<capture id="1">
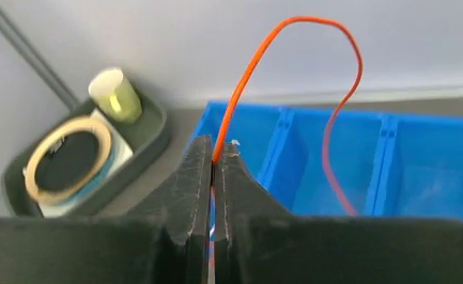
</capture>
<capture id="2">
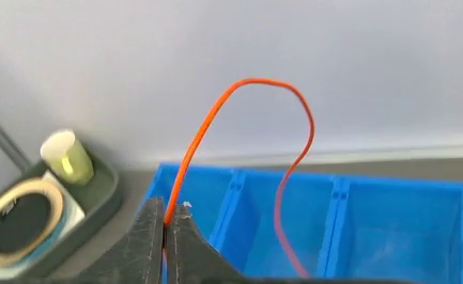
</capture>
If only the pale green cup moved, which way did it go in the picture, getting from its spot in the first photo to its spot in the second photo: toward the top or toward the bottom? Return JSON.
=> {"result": "toward the bottom"}
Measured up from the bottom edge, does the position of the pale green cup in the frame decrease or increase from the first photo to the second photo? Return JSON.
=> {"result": "decrease"}
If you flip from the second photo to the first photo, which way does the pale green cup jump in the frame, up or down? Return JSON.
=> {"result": "up"}
